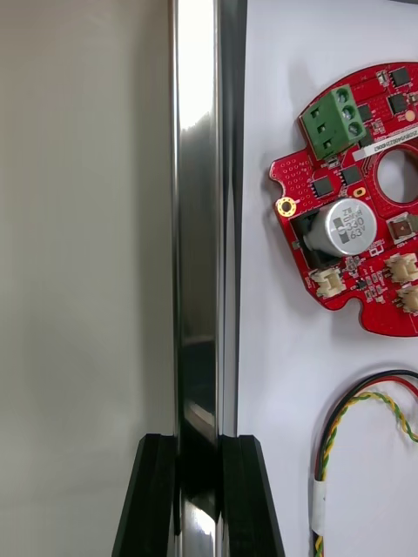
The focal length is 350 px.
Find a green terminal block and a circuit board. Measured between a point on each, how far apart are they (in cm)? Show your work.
Green terminal block: at (337, 126), depth ≈ 10.8 cm
Circuit board: at (387, 279), depth ≈ 12.2 cm
Difference across the image ≈ 5.4 cm
Depth difference = 12.2 - 10.8 = 1.4 cm
Distance = √(difference across the image² + depth difference²) = √(5.4² + 1.4²) = 5.6 cm
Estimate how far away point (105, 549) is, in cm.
12.3
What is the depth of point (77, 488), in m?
0.12
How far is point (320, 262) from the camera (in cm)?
11.6
